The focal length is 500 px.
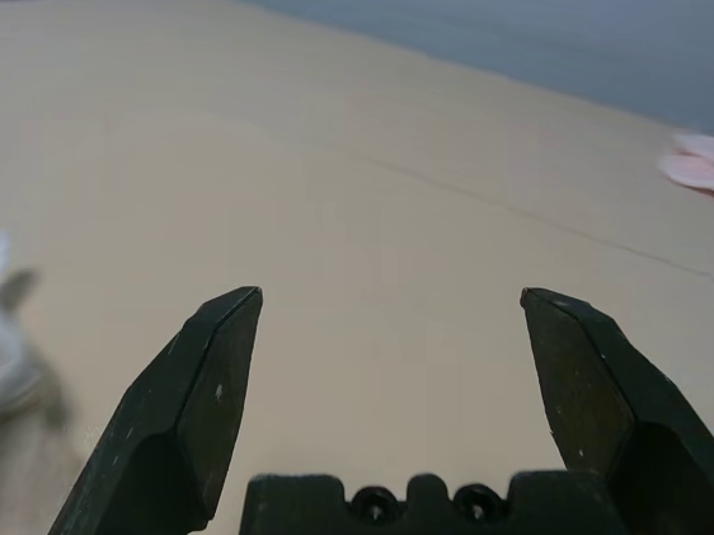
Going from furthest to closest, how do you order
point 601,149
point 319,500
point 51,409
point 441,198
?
point 601,149 > point 441,198 > point 51,409 > point 319,500

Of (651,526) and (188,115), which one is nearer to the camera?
(651,526)

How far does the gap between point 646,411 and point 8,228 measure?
29.7cm

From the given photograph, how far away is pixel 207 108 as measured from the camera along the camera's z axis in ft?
1.55

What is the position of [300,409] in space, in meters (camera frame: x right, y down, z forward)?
(-0.023, 0.058, 0.205)

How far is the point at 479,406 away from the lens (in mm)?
228

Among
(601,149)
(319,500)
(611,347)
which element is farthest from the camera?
(601,149)

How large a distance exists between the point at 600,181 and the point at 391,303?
35.8 centimetres

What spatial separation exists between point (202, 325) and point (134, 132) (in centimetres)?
35.3

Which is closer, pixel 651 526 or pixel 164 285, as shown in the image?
pixel 651 526

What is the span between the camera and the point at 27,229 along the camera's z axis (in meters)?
0.26

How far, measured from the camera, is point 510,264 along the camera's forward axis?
34.1cm

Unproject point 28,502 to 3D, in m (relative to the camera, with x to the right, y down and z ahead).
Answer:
(-0.100, 0.072, 0.150)

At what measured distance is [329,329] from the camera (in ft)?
0.82

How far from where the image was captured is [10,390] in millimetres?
170

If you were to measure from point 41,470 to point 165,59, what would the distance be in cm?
53.9

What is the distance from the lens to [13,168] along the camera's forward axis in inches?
12.23

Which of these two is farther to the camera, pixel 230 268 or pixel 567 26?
pixel 567 26

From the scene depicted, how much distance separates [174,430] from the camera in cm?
7.6

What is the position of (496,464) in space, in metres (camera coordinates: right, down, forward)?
(0.056, 0.079, 0.204)

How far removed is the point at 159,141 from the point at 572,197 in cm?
36.7

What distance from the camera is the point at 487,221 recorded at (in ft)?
1.28

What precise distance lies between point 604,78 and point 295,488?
978 mm
